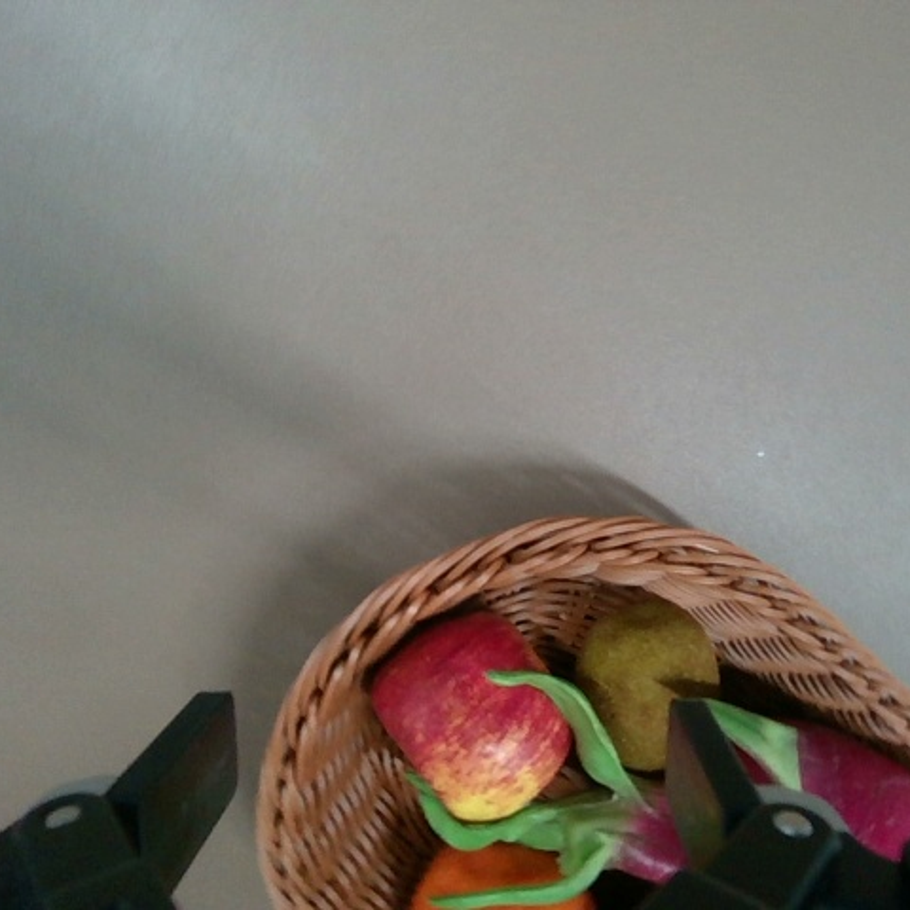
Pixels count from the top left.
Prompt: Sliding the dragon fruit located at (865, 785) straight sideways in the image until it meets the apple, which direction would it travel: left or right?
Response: left

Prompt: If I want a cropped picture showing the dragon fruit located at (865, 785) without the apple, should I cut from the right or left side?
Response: left

